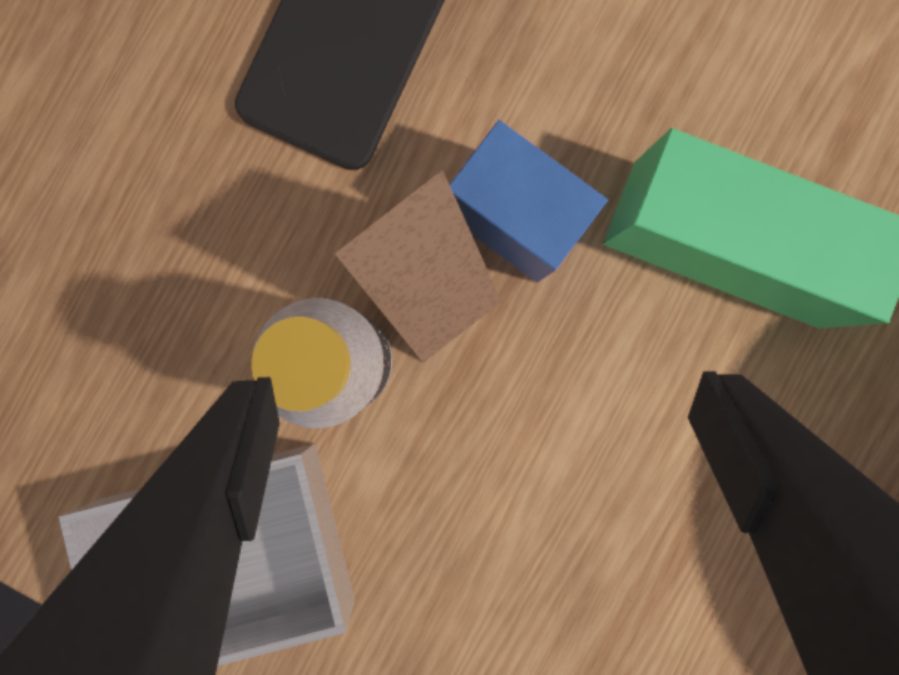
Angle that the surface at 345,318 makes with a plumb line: 27 deg
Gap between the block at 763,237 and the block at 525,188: 1.3 cm
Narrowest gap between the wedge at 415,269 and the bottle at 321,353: 0.6 cm
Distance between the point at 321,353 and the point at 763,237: 18.8 cm
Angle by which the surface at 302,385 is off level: 0 deg
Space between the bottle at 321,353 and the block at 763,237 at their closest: 11.4 cm
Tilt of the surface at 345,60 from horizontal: 0 deg
